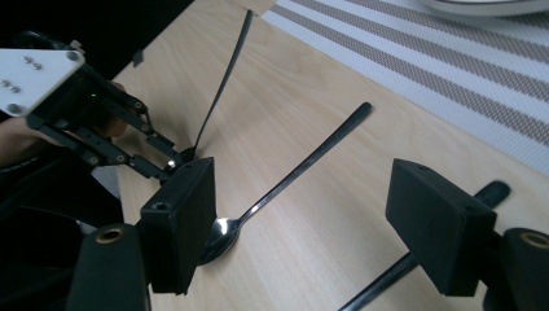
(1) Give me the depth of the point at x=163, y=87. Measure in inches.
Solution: 15.6
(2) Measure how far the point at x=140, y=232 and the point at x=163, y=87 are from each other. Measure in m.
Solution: 0.370
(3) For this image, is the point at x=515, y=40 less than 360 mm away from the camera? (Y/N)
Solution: Y
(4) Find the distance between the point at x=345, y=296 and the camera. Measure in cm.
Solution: 15.9
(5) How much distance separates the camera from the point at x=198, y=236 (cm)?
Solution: 8.3
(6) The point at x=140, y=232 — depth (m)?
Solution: 0.066
